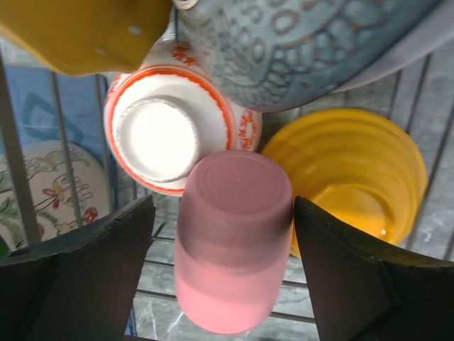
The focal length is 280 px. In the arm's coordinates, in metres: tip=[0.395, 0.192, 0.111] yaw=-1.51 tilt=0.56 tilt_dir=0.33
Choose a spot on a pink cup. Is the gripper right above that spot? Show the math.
Pink cup: pixel (234, 238)
Going straight down, the gripper lands at: (222, 203)
Gap right in the picture ≈ 0.011 m
Gap up in the picture ≈ -0.004 m
Picture right, in the arm's axes = (cos(yaw), sin(yaw)) = (cos(-1.51), sin(-1.51)) = (0.061, -0.998)
Picture up, in the arm's axes = (-sin(yaw), cos(yaw)) = (0.998, 0.061)
Move = gap right · picture right + gap up · picture up = 0.011 · (0.061, -0.998) + (-0.004) · (0.998, 0.061) = (-0.003, -0.011) m
Target = tip + move = (0.395, 0.192) + (-0.003, -0.011) = (0.392, 0.181) m
Length of the move = √((-0.003)² + (-0.011)²) = 0.011 m
Lined up (within 0.02 m)? 0.011 < 0.02, so yes
